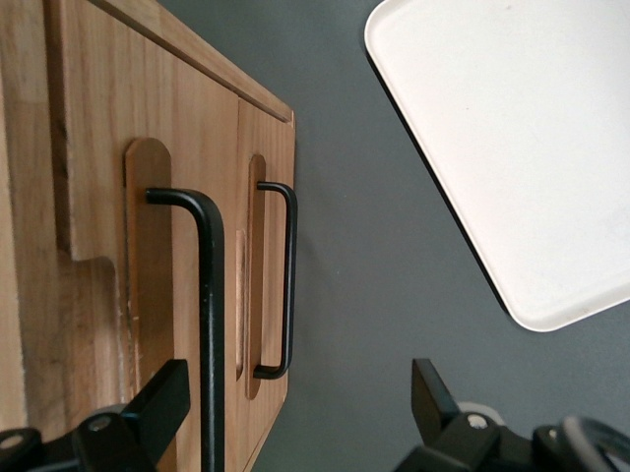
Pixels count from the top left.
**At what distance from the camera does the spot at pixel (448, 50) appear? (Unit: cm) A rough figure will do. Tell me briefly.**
Close to 38 cm.

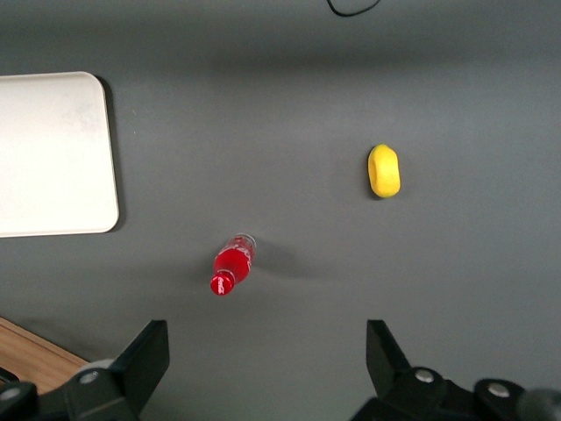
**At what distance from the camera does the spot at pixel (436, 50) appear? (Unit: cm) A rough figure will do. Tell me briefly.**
Close to 55 cm.

